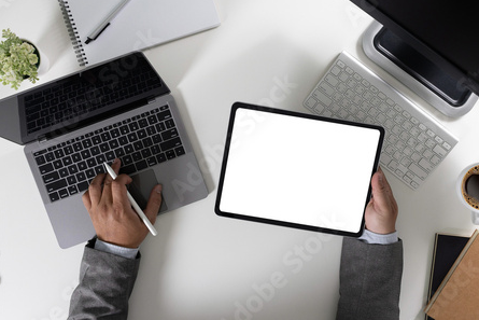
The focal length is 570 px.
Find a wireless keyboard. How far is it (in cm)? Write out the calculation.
Position in the image: (385, 111)
Edge pixels: (325, 73), (439, 163)
Size in pixels = sqrt((439 - 325)**2 + (163 - 73)**2) = 145 px
Real size ~ 27.2 cm
Depth = focal length * real size / size in pixels = 570 * 27.2 / 145 = 106.9 cm
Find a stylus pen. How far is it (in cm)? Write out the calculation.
Position in the image: (132, 203)
Edge pixels: (104, 163), (156, 234)
Size in pixels = sqrt((156 - 104)**2 + (234 - 163)**2) = 88 px
Real size ~ 16.4 cm
Depth = focal length * real size / size in pixels = 570 * 16.4 / 88 = 106.2 cm
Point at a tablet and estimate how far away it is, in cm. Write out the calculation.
Position in the image: (297, 169)
Edge pixels: (224, 161), (370, 178)
Size in pixels = sqrt((370 - 224)**2 + (178 - 161)**2) = 147 px
Real size ~ 25.4 cm
Depth = focal length * real size / size in pixels = 570 * 25.4 / 147 = 98.5 cm
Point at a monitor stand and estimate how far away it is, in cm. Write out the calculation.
Position in the image: (417, 71)
Edge pixels: (365, 32), (468, 110)
Size in pixels = sqrt((468 - 365)**2 + (110 - 32)**2) = 129 px
Real size ~ 24.0 cm
Depth = focal length * real size / size in pixels = 570 * 24.0 / 129 = 106.0 cm
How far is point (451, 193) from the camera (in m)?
1.088
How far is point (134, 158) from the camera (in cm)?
109.1
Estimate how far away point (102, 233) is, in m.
1.085
